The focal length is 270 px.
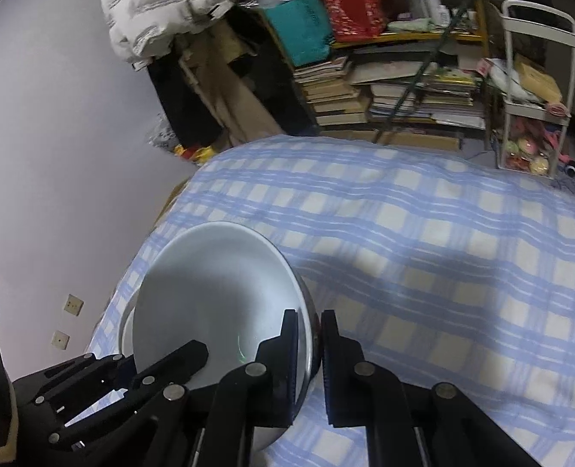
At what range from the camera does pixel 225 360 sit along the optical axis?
5.80 inches

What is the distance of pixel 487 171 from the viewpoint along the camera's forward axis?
9.73 inches

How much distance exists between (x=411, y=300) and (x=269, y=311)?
5.23 inches

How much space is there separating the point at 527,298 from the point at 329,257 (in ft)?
0.644

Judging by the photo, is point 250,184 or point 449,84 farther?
point 449,84

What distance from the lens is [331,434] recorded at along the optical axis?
168mm

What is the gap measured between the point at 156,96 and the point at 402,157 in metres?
1.159

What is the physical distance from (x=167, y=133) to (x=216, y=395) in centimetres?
116.7

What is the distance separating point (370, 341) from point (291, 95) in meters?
1.040

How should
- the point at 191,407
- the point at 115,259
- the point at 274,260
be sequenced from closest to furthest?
the point at 191,407 → the point at 274,260 → the point at 115,259

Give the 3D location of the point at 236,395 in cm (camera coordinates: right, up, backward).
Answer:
(-1.5, -4.5, -6.4)

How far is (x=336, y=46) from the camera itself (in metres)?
0.696

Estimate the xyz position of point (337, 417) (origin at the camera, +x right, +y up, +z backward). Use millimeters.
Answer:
(13, -51, -60)

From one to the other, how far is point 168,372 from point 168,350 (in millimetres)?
22

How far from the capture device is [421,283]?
8.28 inches

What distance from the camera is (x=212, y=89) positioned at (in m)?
0.898

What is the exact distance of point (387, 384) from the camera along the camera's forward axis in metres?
0.065

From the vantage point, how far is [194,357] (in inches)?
5.42

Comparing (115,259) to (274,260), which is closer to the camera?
(274,260)

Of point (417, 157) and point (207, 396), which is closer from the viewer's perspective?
point (207, 396)

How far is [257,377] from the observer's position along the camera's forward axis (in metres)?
0.072

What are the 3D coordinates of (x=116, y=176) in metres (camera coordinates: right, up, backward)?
(-0.764, 0.264, -0.982)

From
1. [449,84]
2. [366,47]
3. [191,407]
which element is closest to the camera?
[191,407]
